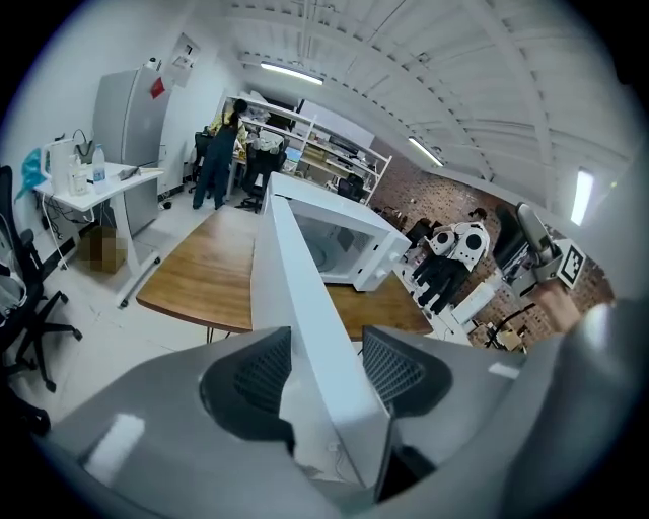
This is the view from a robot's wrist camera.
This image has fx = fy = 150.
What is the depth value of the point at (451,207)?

2.85 m

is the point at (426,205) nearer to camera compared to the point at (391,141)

No

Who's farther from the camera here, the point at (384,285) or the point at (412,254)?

The point at (412,254)

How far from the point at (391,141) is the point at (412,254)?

2.72 m

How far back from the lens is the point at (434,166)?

3.19 m

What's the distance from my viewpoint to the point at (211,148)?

1.38 m

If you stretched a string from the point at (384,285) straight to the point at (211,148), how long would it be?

2.31 m

